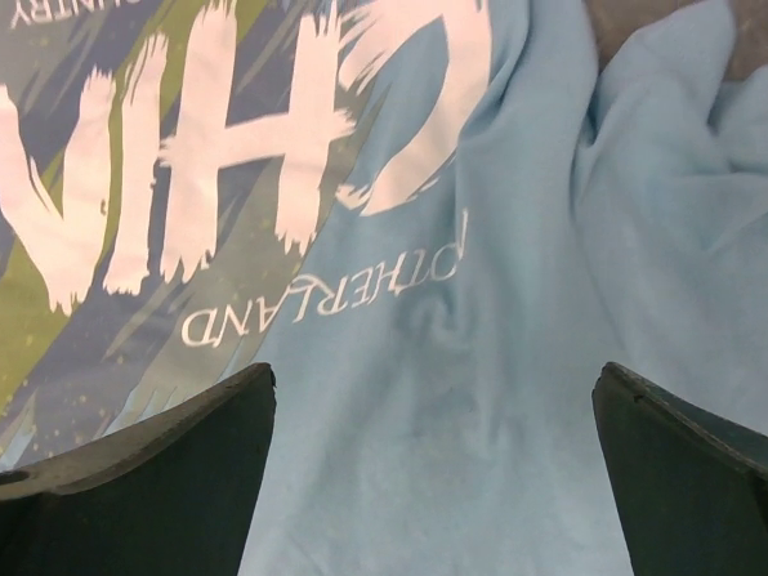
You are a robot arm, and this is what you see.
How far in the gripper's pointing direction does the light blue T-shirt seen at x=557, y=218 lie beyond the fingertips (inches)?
3.2 in.
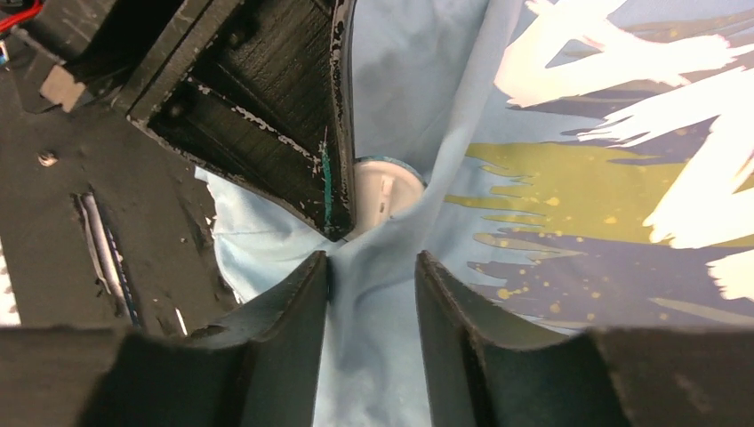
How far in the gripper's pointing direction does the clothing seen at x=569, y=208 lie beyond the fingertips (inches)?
1.4 in.
